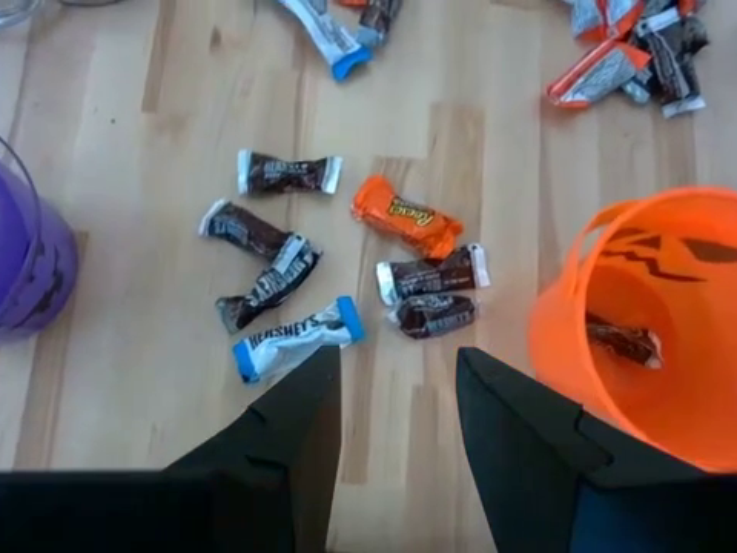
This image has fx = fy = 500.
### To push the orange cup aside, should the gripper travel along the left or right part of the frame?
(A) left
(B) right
B

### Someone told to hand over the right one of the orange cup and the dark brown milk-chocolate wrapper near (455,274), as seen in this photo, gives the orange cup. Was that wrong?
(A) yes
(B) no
B

